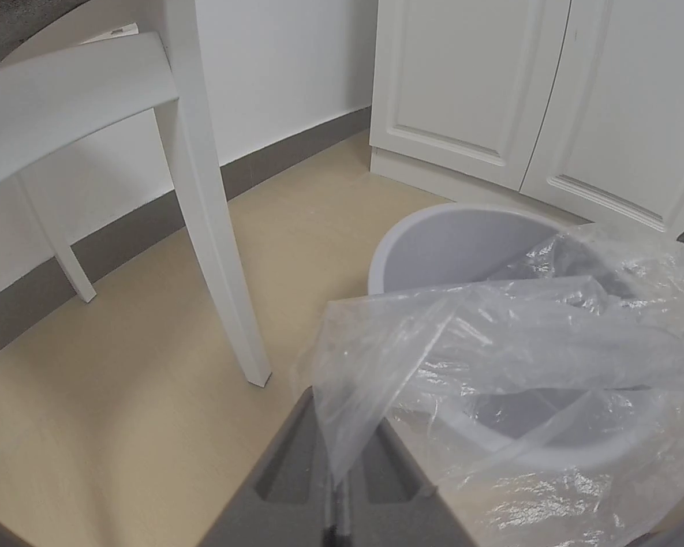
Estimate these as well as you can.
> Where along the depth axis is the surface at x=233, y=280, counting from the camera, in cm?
24.7cm
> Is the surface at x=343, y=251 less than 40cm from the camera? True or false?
false
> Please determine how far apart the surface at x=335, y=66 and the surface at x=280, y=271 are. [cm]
68.5cm
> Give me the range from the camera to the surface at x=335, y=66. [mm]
786mm
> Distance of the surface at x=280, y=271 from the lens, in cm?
53.4cm
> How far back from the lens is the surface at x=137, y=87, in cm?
10.9cm
